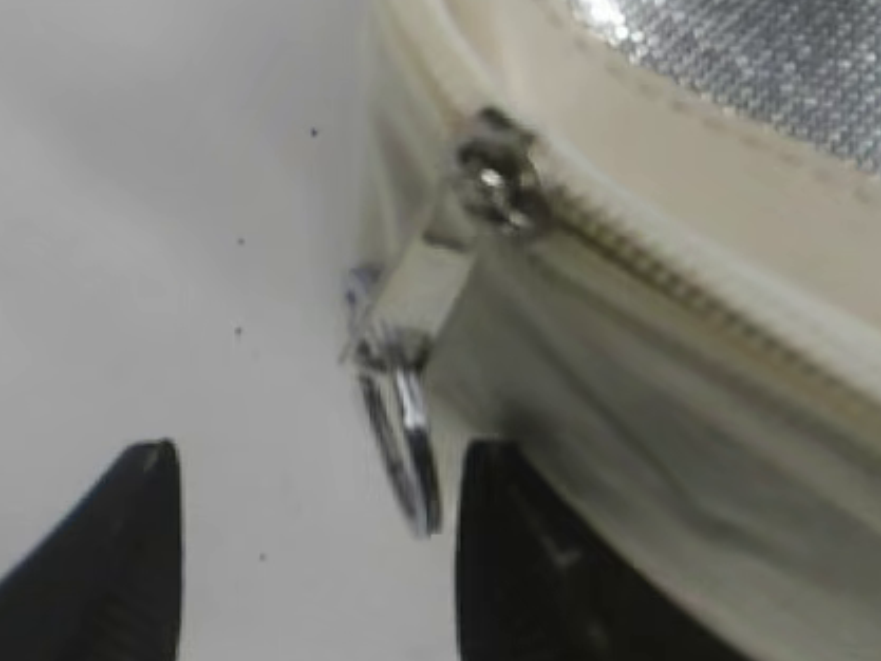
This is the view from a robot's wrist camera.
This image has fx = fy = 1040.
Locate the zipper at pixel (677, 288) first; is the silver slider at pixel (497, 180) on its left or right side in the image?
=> left
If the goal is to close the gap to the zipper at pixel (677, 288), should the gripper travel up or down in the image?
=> up
